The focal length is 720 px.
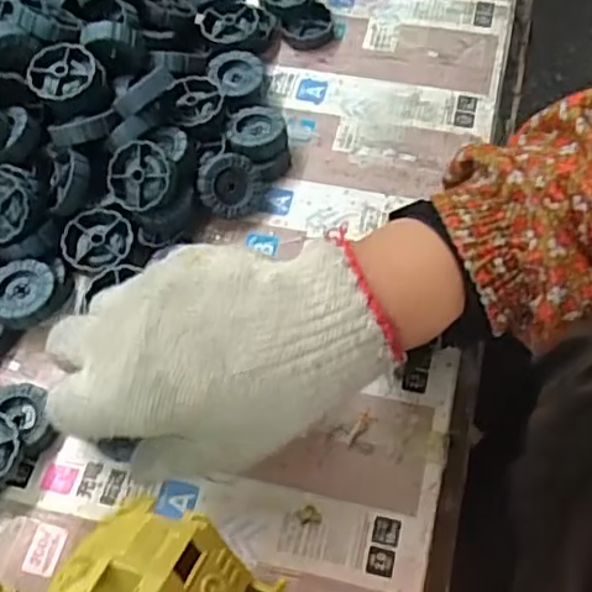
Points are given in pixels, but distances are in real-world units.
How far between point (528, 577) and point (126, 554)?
9.72 inches

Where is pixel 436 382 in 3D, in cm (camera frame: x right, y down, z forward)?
(7.7, 4.7, 38.8)

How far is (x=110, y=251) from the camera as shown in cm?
42.0

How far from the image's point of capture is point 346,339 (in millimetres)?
294

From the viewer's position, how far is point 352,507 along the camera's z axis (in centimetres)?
36.0

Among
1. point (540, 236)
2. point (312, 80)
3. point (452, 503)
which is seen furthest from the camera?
point (312, 80)

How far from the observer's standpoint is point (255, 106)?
0.46 meters

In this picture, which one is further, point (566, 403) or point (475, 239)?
point (566, 403)

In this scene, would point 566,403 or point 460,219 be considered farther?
point 566,403

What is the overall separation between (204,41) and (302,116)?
0.279 feet

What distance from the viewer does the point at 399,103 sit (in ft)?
1.59

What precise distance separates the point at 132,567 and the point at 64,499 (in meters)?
0.13

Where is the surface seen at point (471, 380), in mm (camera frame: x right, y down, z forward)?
(97, 46, 394)

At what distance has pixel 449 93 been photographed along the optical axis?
1.579 ft

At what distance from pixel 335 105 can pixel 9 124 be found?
8.07 inches

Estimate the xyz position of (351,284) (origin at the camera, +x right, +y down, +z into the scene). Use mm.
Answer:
(23, -5, 299)

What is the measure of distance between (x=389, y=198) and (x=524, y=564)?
230 mm

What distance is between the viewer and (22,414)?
1.259 feet

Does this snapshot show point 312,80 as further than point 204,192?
Yes

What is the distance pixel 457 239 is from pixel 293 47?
263 millimetres

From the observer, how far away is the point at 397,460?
37.0cm

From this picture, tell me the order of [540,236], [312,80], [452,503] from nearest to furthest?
[540,236] < [452,503] < [312,80]

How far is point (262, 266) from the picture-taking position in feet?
1.07
